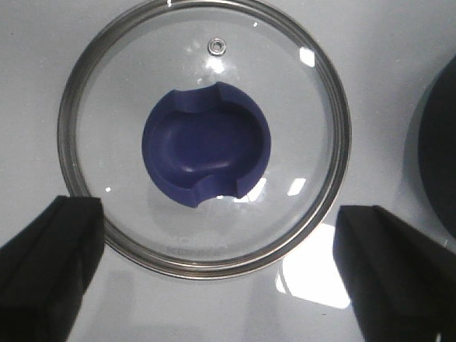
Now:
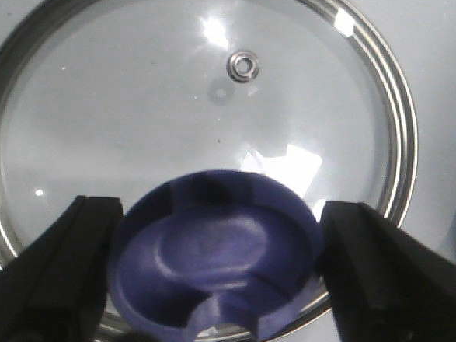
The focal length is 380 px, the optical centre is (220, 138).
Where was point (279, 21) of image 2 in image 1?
[236, 17]
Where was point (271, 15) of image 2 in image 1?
[230, 14]
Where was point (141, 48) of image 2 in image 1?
[153, 41]
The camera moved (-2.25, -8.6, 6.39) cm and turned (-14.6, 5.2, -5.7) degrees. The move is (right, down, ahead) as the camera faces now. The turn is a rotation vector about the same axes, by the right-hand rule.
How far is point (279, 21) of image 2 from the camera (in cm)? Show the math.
Same point in image 1: (236, 17)
Lens distortion: small
With the camera's turn undone = (236, 17) rotated by (14.6, -5.2, 5.7) degrees = (220, -101)
Parallax in y = -101 - 21 = -122 px
Pixels from centre = -101 - 138 = -239 px
Depth = (focal length * move down - pixels from centre * move ahead) / parallax = (380 * (-8.6) - (-239) * 6.39) / (-122) = (-3268 - (-1527.21)) / (-122) = -1740.79 / (-122) = 14.3 cm
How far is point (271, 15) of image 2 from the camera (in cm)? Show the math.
Same point in image 1: (230, 14)
Lens distortion: small
With the camera's turn undone = (230, 14) rotated by (14.6, -5.2, 5.7) degrees = (214, -106)
Parallax in y = -106 - 15 = -121 px
Pixels from centre = -106 - 138 = -244 px
Depth = (focal length * move down - pixels from centre * move ahead) / parallax = (380 * (-8.6) - (-244) * 6.39) / (-121) = (-3268 - (-1559.16)) / (-121) = -1708.84 / (-121) = 14.1 cm
